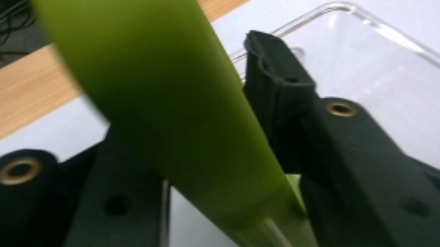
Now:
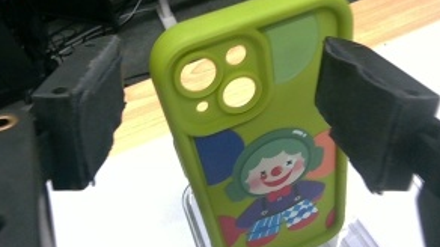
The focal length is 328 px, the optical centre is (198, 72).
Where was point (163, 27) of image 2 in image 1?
out of view
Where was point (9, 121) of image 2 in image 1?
on the gripper
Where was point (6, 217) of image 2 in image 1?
on the gripper
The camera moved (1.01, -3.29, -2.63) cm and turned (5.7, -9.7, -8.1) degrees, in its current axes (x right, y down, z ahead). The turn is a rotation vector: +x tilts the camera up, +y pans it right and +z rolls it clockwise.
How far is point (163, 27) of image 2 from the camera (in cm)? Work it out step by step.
Match in image 1: out of view, so can't triangulate
Depth ≈ 167.5 cm
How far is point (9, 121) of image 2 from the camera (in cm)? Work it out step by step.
Match in image 1: it moves with the camera, so can't triangulate
Depth ≈ 7.4 cm
